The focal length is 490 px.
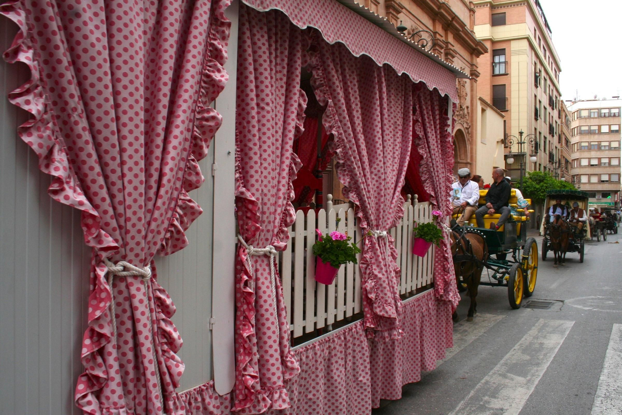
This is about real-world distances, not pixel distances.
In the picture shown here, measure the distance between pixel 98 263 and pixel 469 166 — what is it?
21.2m

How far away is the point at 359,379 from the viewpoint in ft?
12.8

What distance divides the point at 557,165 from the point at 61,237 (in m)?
60.5

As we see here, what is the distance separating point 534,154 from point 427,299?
29572 mm

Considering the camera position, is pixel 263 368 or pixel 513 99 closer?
pixel 263 368

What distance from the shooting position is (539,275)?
12.4 meters

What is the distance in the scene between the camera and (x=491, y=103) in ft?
131

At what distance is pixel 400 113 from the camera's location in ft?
15.0

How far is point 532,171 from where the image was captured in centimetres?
4075

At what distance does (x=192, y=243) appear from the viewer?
2.54 meters

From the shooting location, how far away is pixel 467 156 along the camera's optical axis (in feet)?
70.2

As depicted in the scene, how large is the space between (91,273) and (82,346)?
0.92 ft

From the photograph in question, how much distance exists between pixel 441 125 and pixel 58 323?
468 centimetres

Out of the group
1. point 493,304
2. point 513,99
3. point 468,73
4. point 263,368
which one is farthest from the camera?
point 513,99

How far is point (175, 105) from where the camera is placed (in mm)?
2230

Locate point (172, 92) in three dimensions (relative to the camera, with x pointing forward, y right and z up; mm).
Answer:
(2289, -648, 536)

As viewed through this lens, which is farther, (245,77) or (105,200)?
(245,77)

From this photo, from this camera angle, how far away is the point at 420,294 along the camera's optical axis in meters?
5.09

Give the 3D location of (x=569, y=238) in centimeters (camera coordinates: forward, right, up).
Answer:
(1462, 772, -92)

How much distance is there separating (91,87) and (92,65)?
81 mm

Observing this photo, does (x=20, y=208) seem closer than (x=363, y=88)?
Yes

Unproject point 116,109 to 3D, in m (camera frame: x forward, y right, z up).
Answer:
(1.96, -0.78, 0.39)

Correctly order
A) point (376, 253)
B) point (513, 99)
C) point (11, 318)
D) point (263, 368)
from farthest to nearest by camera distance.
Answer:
point (513, 99), point (376, 253), point (263, 368), point (11, 318)
